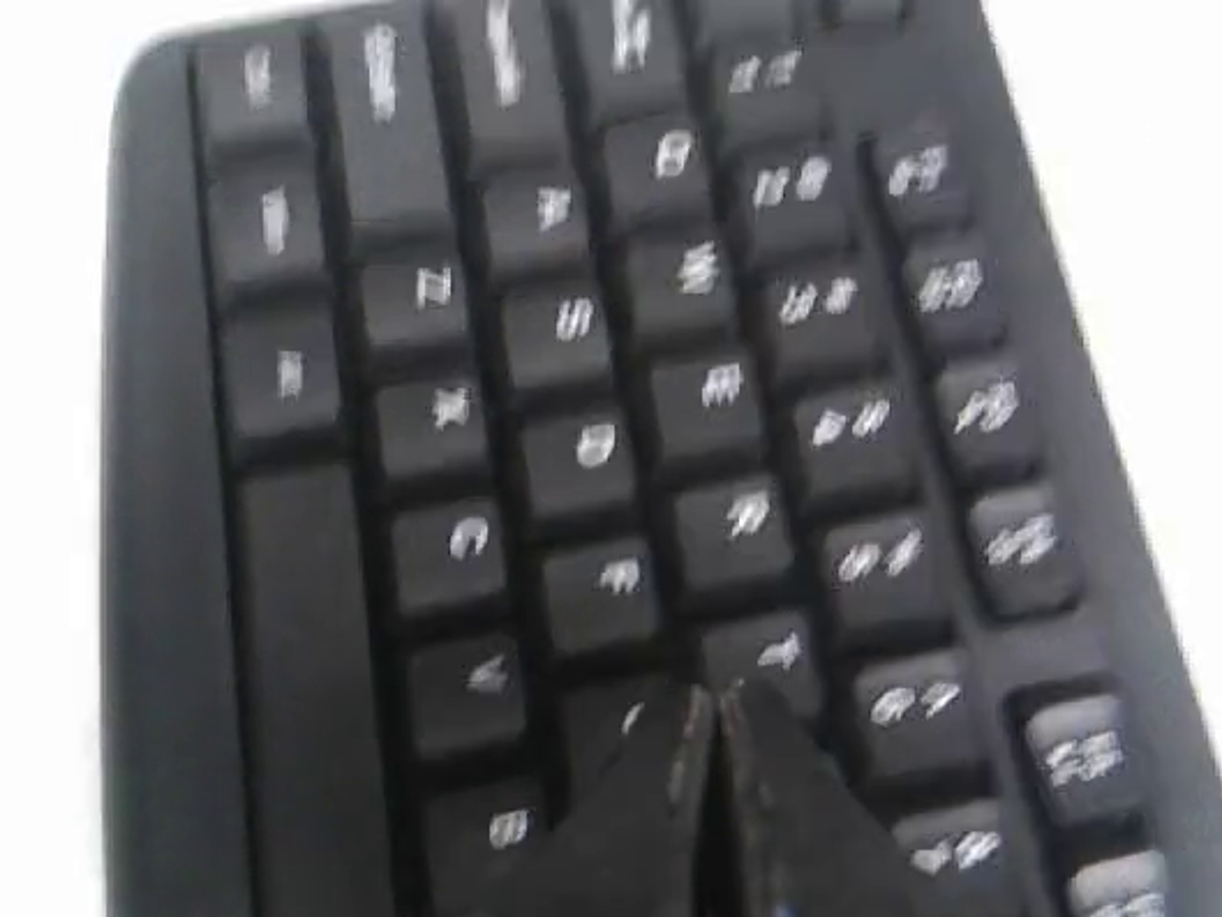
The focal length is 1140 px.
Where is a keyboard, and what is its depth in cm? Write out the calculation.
Position in the image: (580, 352)
Endpoints: (105, 553), (1146, 553)
Size in pixels = 1146 − 105 = 1041 px
Actual size ≈ 14.2 cm
Depth = focal length × actual size ÷ size in pixels = 1140 × 14.2 ÷ 1041 = 15.6 cm
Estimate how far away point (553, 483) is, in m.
0.152
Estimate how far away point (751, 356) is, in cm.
15.8
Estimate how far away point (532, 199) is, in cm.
16.4
